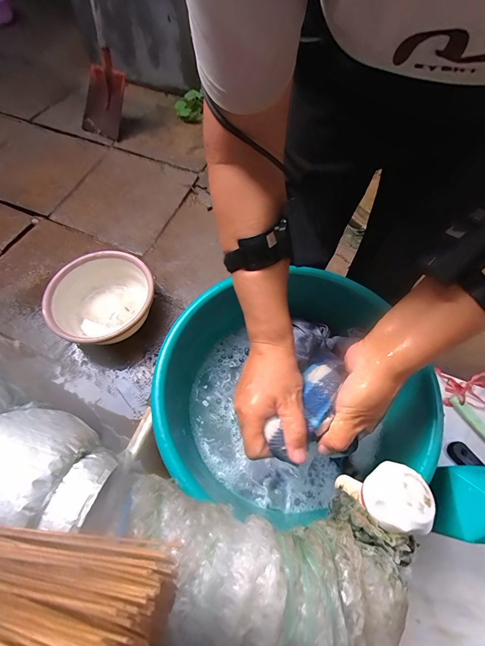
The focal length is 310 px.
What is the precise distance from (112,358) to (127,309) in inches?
7.79

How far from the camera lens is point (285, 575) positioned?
0.185 metres

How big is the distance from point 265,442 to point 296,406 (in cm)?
5.0

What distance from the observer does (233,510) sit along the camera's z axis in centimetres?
41.1

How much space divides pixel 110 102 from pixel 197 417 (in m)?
1.826

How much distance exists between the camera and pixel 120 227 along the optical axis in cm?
138.5

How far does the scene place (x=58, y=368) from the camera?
3.383 ft

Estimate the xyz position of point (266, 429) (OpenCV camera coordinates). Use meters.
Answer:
(0.025, 0.111, 0.324)

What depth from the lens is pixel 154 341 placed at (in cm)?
107.6

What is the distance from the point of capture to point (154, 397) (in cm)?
38.0

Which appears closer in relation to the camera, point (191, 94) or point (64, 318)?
point (64, 318)

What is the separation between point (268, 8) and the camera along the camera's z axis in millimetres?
216

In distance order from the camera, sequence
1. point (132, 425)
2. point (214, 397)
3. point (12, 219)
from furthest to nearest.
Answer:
point (12, 219)
point (132, 425)
point (214, 397)

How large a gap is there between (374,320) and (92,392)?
893 millimetres

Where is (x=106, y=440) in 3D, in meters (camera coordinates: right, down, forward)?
(-0.397, 0.343, 0.908)

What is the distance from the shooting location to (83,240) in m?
1.333

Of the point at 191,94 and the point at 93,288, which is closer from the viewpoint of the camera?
the point at 93,288

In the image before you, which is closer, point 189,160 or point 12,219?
point 12,219

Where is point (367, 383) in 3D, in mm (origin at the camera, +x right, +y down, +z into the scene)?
(123, 60, 307)

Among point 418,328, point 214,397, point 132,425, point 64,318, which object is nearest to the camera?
point 418,328

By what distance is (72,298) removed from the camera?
1076mm

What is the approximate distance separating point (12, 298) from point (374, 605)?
139.2 cm

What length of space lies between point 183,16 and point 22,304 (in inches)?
65.78
